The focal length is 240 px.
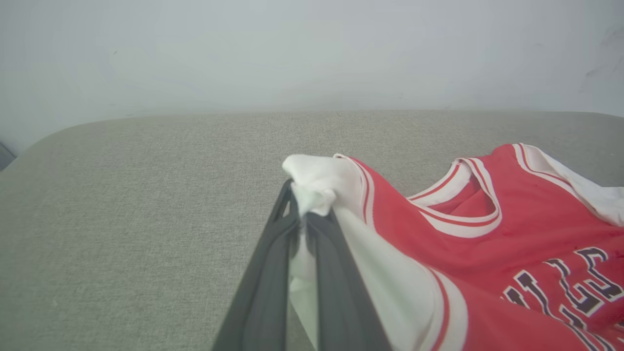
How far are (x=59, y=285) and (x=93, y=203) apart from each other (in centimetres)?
8.6

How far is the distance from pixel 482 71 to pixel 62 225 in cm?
73.9

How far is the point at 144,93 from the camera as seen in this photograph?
492 mm

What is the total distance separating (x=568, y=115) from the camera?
411mm

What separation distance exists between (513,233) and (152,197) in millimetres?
355

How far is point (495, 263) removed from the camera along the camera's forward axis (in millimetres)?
193

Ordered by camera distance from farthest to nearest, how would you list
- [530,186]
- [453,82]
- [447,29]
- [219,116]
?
1. [453,82]
2. [447,29]
3. [219,116]
4. [530,186]

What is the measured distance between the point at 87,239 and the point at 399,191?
0.305 m

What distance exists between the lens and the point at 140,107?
0.515 meters

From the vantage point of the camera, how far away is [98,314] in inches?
6.64

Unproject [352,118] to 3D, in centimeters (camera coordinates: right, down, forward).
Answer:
(6.5, -7.7, 37.3)

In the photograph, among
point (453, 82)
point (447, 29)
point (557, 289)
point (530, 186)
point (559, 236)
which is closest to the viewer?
point (557, 289)

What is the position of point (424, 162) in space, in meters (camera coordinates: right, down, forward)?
(0.139, -0.007, 0.289)

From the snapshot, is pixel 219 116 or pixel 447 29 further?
pixel 447 29

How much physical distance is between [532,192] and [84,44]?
0.716m

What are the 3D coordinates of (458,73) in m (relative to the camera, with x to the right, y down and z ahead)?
(0.323, -0.206, 0.514)

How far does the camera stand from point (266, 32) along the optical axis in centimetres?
43.0

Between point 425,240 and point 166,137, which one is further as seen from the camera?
point 166,137

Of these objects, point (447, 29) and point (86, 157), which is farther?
point (447, 29)

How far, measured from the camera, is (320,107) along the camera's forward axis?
543 mm

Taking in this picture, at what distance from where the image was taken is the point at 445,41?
0.463 meters

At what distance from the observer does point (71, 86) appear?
1.532 ft

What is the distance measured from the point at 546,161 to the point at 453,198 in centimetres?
13.1
